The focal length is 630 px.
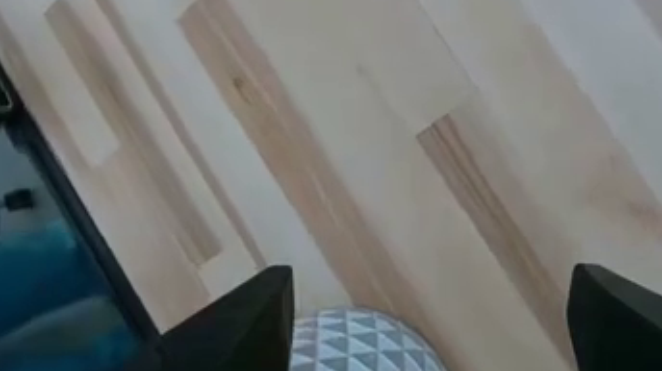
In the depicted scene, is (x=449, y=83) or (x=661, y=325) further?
(x=449, y=83)

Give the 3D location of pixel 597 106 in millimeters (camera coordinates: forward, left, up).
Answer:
(308, -136, 40)

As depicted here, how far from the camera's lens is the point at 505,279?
0.34 metres

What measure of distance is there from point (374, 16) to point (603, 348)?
0.956ft

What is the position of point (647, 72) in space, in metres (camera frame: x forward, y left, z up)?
(0.297, -0.157, 0.056)

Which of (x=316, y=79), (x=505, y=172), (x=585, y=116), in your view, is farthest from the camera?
(x=316, y=79)

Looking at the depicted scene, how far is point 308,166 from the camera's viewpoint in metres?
0.38

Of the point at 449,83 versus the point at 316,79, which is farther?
the point at 316,79

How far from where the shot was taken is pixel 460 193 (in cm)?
34.4

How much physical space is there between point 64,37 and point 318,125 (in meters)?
0.21

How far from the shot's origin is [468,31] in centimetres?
33.2

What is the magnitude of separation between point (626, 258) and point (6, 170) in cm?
151.6

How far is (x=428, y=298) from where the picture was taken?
1.177ft

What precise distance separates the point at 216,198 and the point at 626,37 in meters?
0.26

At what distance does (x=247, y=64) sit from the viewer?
0.39m

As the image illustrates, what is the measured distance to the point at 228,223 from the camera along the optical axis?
1.348 feet

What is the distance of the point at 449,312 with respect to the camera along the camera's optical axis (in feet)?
1.16

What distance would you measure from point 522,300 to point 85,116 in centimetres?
32.0

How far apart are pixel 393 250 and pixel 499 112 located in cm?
10.0

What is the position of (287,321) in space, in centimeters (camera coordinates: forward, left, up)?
(9.9, 0.7, -2.2)

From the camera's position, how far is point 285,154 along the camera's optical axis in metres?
0.39

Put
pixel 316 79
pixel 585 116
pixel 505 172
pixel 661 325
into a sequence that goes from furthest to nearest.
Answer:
pixel 316 79, pixel 505 172, pixel 585 116, pixel 661 325
